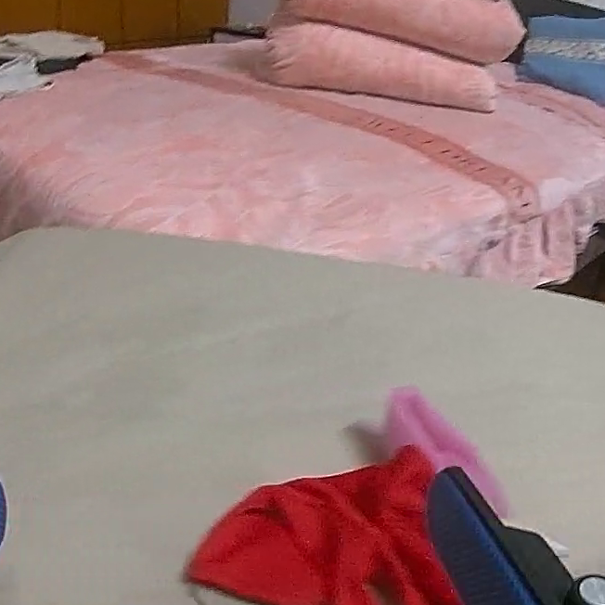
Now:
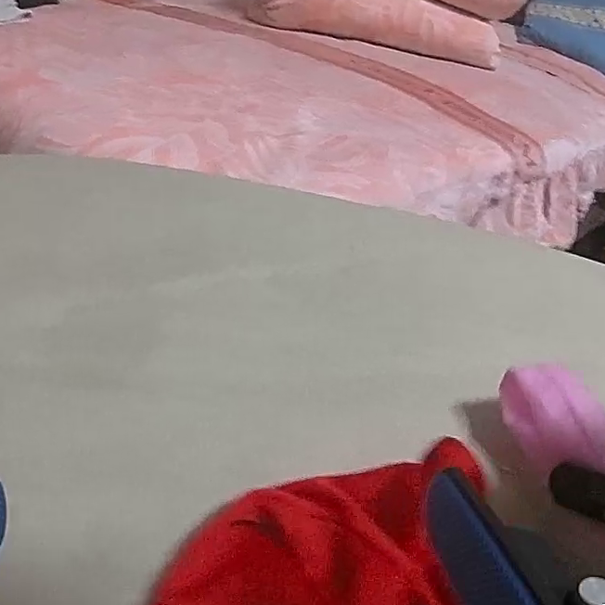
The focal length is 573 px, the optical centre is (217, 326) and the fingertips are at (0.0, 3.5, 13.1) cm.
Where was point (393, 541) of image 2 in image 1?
[367, 519]
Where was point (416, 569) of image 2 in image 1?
[384, 537]
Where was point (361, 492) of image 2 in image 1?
[345, 486]
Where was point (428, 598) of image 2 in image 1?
[392, 556]
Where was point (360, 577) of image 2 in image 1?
[343, 545]
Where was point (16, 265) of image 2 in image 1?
[65, 330]
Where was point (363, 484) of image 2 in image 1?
[347, 481]
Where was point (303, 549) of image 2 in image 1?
[300, 527]
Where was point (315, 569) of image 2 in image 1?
[308, 540]
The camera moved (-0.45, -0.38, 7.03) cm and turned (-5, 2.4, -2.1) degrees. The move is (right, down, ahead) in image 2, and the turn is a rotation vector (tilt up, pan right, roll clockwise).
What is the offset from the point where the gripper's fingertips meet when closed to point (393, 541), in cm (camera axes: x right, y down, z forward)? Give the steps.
Same point in image 1: (367, 519)
Lens distortion: noticeable, but triangulation still works here
Without the rotation = (367, 519) rotated by (5, -2.4, 2.1) degrees = (332, 468)
Parallax in y = 468 - 541 = -73 px
Pixels from centre = 468 - 326 = 142 px
Depth = (focal length · move down - pixels from centre · move ahead) / parallax = (573 · (-0.38) - 142 · 7.03) / (-73) = (-217.74 - 998.26) / (-73) = -1216 / (-73) = 16.7 cm
Right of the camera ≈ 5.6 cm
Down from the camera ≈ 6.8 cm
From the fingertips = (right, down, depth) - fingertips = (5.6, 6.8, 16.7) - (0.0, 3.5, 13.1) = (5.6, 3.3, 3.6) cm
Between the fingers? no
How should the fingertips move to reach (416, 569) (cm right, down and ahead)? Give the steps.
Same point in image 1: (384, 537)
Lens distortion: noticeable, but triangulation still works here
Without the rotation = (384, 537) rotated by (5, -2.4, 2.1) degrees = (347, 485)
Parallax in y = 485 - 569 = -84 px
Pixels from centre = 485 - 326 = 159 px
Depth = (focal length · move down - pixels from centre · move ahead) / parallax = (573 · (-0.38) - 159 · 7.03) / (-84) = (-217.74 - 1117.77) / (-84) = -1335.51 / (-84) = 15.9 cm
Right of the camera ≈ 6.2 cm
Down from the camera ≈ 7.6 cm
From the fingertips = (right, down, depth) - fingertips = (6.2, 7.6, 15.9) - (0.0, 3.5, 13.1) = (6.2, 4.1, 2.8) cm
Between the fingers? no
